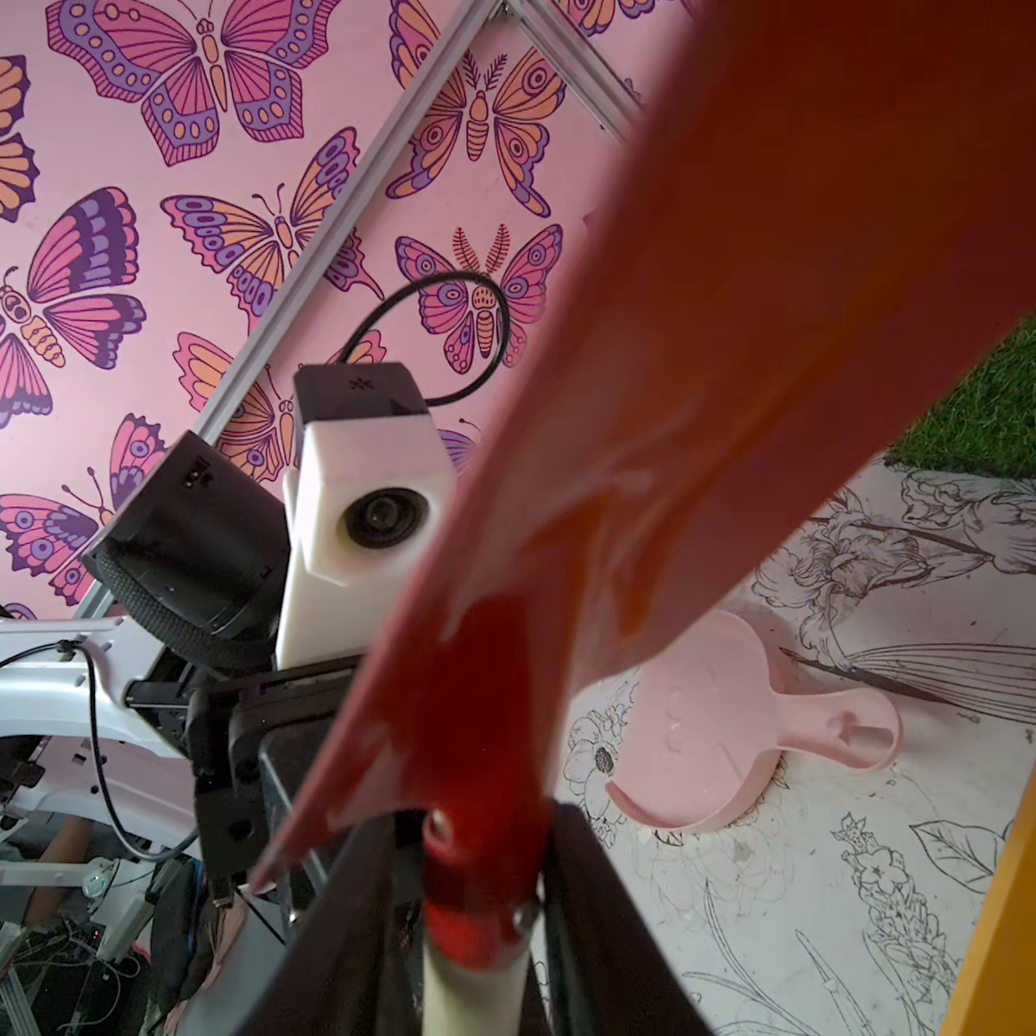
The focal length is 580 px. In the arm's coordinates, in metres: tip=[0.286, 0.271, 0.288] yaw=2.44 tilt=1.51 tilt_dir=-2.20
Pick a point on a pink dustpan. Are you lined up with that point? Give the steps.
Pink dustpan: pixel (730, 726)
Spot straight below the gripper: below the image
Offset right in the image ~ -0.053 m
Offset up in the image ~ 0.202 m
Image right, in the arm's axes = (cos(yaw), sin(yaw)) = (cos(2.44), sin(2.44)) = (-0.764, 0.645)
Image up, in the arm's axes = (-sin(yaw), cos(yaw)) = (-0.645, -0.764)
Move = offset right * image right + offset up * image up = -0.053 * (-0.764, 0.645) + 0.202 * (-0.645, -0.764) = (-0.090, -0.189) m
Goal = tip + move = (0.286, 0.271) + (-0.090, -0.189) = (0.196, 0.082) m
Distance to move = sqrt((-0.090)**2 + (-0.189)**2) = 0.209 m
Lined up (within 0.02 m)? 0.209 >= 0.02, so no
